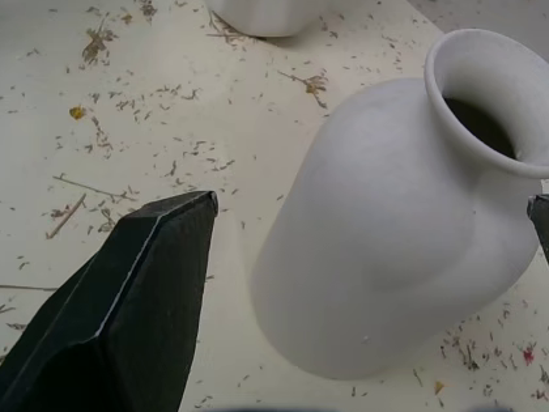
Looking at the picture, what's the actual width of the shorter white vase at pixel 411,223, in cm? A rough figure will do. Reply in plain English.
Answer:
In reality, the shorter white vase at pixel 411,223 is 7 cm wide.
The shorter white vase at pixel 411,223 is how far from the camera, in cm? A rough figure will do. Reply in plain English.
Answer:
Seen from the camera, the shorter white vase at pixel 411,223 lies at a depth of 13 cm.
